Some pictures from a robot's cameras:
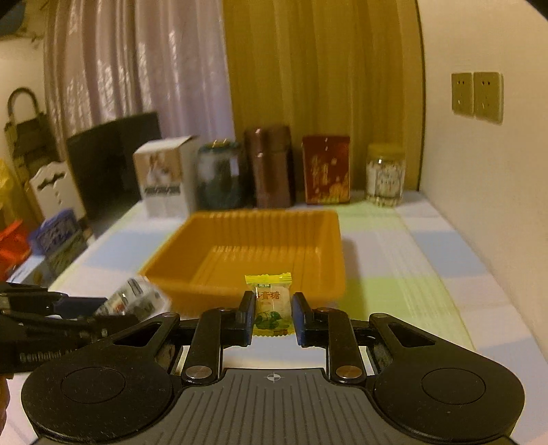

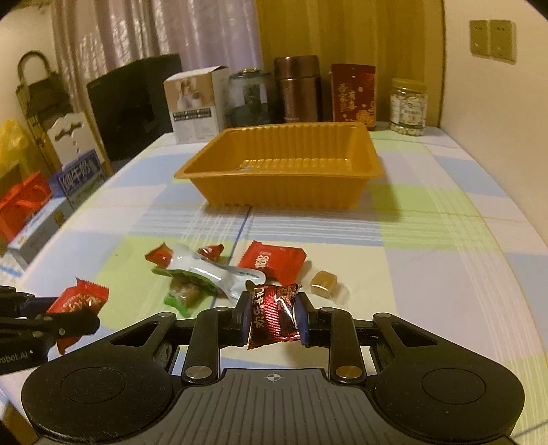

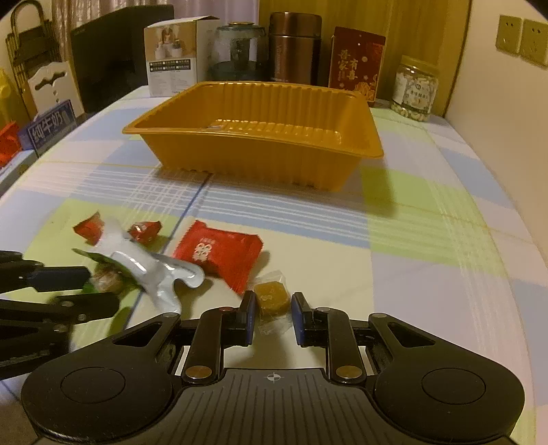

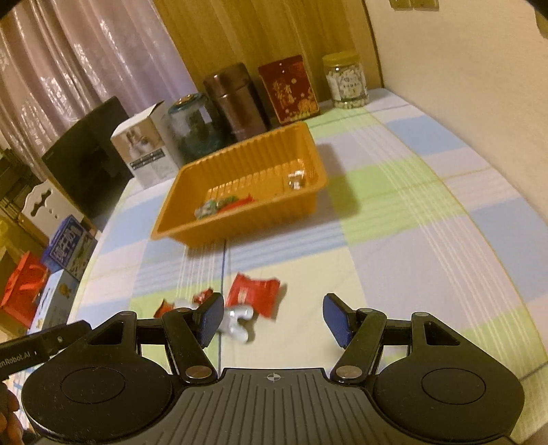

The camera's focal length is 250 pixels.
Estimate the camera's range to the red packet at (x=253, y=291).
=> Maybe 286 millimetres.
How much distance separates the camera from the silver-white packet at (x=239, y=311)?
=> Depth: 278 millimetres.
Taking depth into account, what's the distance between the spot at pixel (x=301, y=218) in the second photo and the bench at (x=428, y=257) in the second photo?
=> About 164 millimetres.
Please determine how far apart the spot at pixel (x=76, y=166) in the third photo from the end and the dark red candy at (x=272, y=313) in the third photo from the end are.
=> Roughly 986 millimetres in a straight line.
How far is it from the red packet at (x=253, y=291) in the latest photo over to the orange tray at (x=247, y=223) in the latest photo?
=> Approximately 113 millimetres.
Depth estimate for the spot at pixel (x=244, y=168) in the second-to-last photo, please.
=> Roughly 261 millimetres.
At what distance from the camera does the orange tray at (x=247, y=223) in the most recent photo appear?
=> It's about 363 millimetres away.
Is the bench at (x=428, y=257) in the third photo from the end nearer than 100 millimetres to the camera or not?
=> no
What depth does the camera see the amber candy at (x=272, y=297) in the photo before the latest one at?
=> It's about 135 millimetres away.
